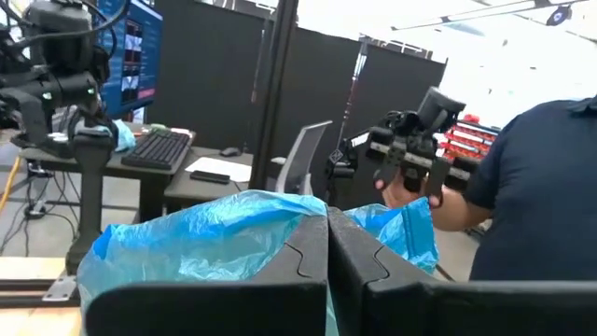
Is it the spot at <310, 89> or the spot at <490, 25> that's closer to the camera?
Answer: spot at <310, 89>
